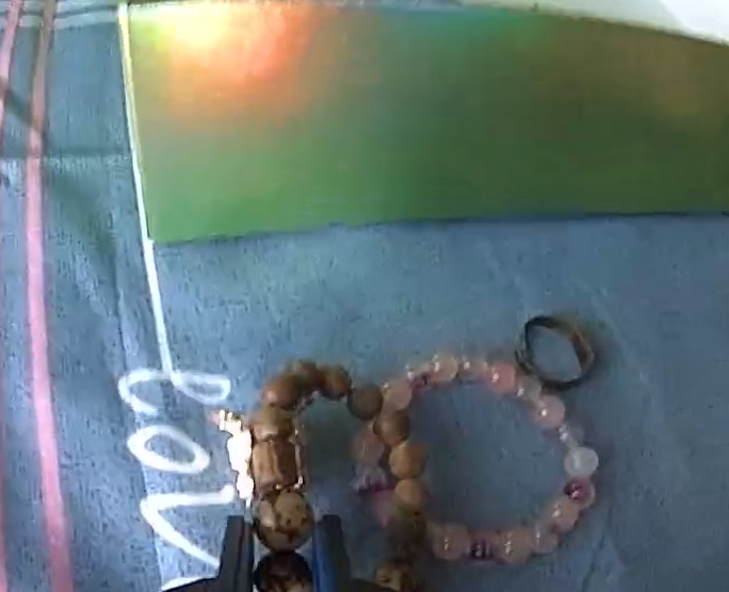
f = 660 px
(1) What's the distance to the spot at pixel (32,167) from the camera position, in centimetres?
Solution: I'd estimate 17.6 cm.
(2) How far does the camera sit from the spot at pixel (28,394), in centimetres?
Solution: That's 13.9 cm.
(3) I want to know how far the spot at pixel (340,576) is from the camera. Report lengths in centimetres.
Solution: Looks like 9.6 cm.
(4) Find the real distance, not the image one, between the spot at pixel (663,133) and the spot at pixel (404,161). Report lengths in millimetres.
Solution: About 79 mm, straight-line.
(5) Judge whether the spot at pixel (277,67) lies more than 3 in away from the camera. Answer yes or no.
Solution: yes
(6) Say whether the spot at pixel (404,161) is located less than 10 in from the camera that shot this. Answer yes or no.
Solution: yes
